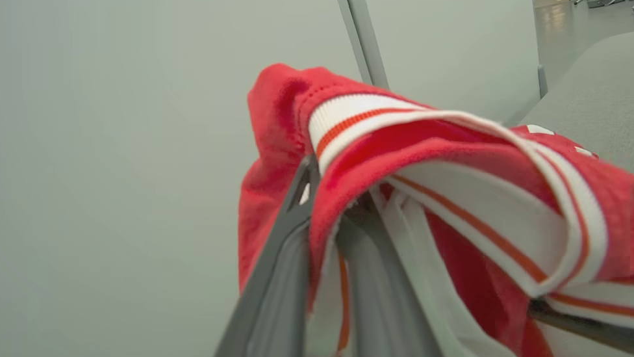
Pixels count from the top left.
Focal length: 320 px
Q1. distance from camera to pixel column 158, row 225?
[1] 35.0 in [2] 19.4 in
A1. 2

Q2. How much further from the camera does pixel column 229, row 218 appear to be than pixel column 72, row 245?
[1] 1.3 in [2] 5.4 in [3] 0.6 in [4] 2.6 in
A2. 2

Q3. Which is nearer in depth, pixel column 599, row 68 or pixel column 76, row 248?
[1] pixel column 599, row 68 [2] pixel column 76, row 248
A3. 2

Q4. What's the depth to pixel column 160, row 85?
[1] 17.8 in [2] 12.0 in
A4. 1

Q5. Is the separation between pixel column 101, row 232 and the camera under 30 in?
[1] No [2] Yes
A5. 2

